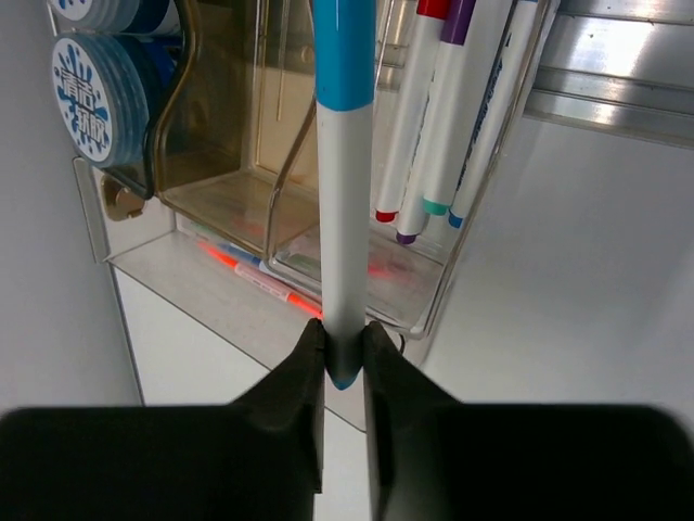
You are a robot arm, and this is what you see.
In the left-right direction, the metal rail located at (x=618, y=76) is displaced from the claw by 104 millimeters right.
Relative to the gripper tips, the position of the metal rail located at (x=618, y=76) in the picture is higher.
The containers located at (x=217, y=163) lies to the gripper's left.
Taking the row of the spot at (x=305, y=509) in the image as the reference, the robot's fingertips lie above it.
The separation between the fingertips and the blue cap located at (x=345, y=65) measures 90 millimeters.
